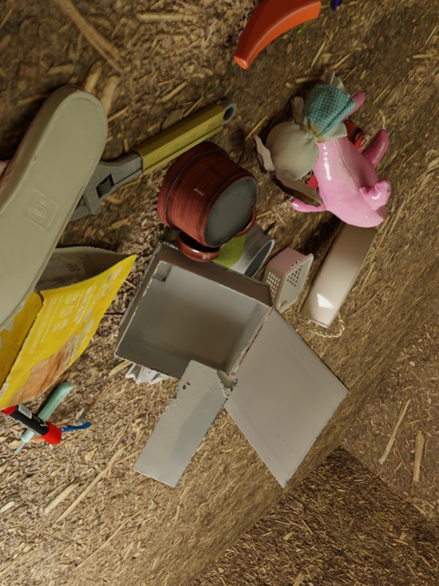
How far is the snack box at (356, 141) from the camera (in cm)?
124.0
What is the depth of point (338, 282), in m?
1.413
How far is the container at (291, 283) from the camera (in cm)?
136.0
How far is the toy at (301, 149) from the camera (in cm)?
100.5
